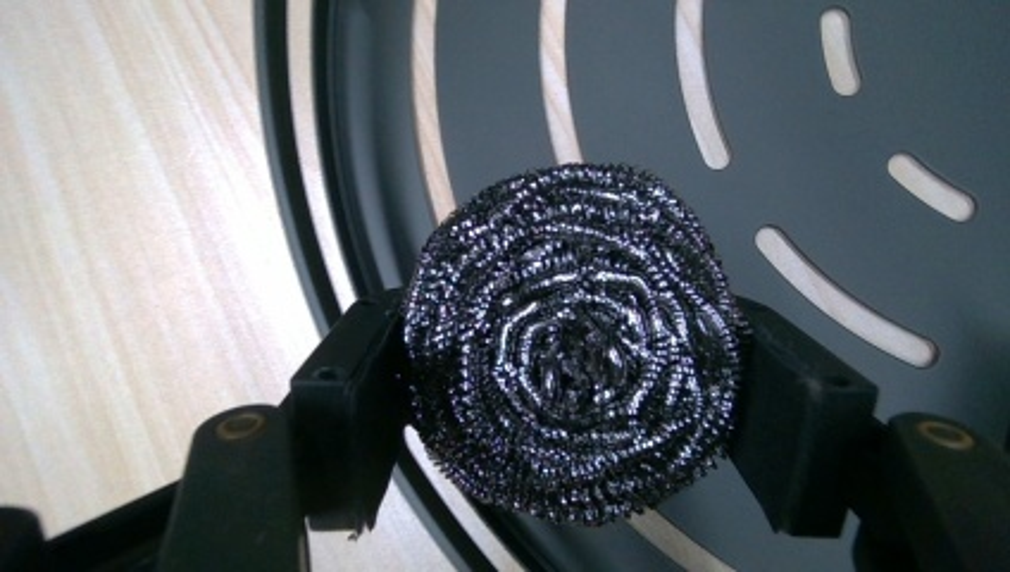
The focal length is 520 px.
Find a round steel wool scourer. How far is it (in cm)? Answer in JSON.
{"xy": [577, 327], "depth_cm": 6.7}
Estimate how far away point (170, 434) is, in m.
0.167
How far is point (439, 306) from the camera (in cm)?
7.2
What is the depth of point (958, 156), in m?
0.140
